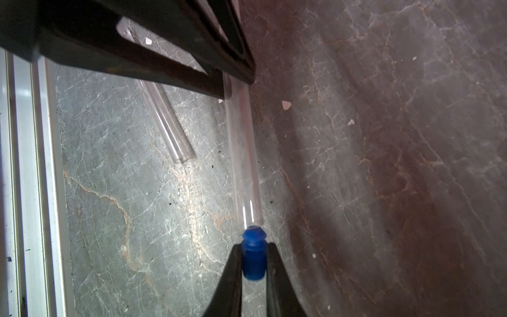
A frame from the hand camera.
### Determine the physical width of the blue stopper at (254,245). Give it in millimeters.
12

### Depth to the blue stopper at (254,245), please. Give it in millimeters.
89

